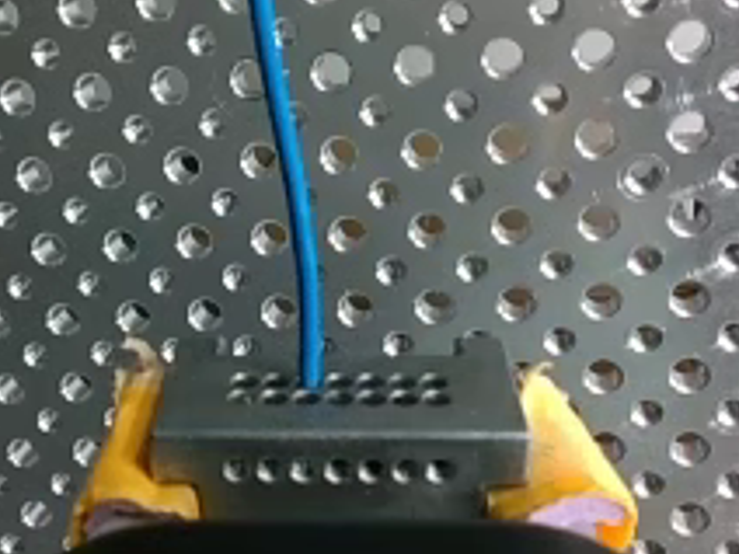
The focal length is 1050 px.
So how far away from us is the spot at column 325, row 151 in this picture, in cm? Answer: Around 25.4 cm.
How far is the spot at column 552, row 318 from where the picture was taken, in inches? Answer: Around 10.2 in.
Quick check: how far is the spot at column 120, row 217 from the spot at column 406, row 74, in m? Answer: Somewhere around 0.082 m.
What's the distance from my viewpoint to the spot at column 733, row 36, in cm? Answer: Estimated at 23.2 cm.
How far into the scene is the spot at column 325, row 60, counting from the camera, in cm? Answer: Somewhere near 24.6 cm.
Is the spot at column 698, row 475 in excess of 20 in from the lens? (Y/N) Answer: N
